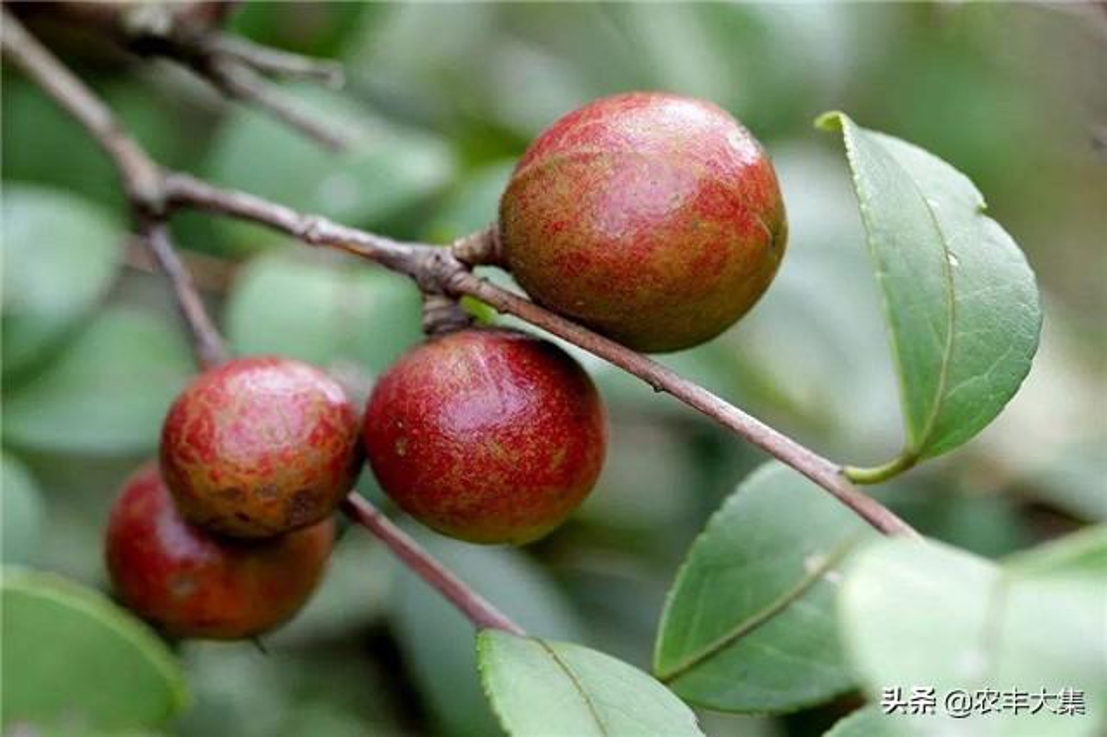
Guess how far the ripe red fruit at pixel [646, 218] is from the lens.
Looks like 27.8 centimeters.
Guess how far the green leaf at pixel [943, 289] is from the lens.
Looks like 27.5 centimeters.
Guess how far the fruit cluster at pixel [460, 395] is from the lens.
Looks like 28.9 centimeters.
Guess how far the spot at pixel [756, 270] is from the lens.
Looks like 28.6 centimeters.
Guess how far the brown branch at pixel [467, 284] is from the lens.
Looks like 29.8 centimeters.
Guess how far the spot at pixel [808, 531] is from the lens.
Looks like 33.0 centimeters.
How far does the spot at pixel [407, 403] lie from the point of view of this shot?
Roughly 29.2 centimeters.
